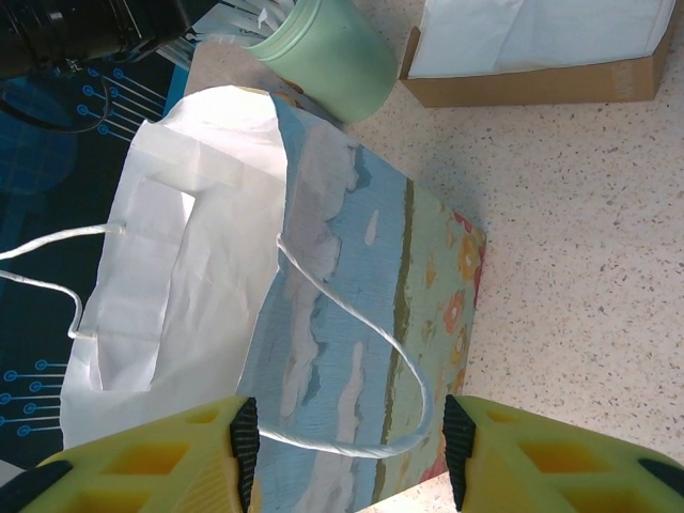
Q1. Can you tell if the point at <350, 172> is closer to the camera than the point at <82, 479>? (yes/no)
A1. No.

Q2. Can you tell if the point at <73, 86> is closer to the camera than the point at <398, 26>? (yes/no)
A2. No.

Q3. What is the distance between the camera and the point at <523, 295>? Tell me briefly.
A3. About 35.1 centimeters from the camera.

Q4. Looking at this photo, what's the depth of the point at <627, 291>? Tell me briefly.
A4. It's about 30.7 centimeters away.

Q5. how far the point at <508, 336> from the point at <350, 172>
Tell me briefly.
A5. 21.7 centimeters

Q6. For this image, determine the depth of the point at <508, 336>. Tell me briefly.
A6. About 35.1 centimeters.

